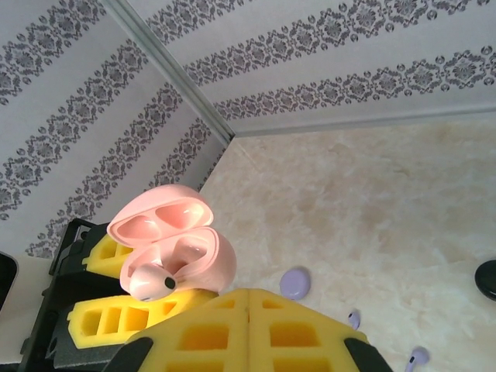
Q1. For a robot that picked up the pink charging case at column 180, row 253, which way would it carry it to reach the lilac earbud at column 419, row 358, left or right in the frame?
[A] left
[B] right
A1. B

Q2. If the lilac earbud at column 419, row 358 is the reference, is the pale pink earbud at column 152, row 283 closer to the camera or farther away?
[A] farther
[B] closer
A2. B

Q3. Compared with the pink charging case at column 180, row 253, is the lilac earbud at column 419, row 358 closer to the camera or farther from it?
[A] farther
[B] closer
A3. A

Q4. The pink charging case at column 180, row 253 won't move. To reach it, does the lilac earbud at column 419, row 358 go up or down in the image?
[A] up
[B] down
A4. A

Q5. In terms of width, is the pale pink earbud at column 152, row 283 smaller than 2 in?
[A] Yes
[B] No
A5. A

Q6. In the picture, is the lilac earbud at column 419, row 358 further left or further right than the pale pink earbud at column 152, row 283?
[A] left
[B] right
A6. B

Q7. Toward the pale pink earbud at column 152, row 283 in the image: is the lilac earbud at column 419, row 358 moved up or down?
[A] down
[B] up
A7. B

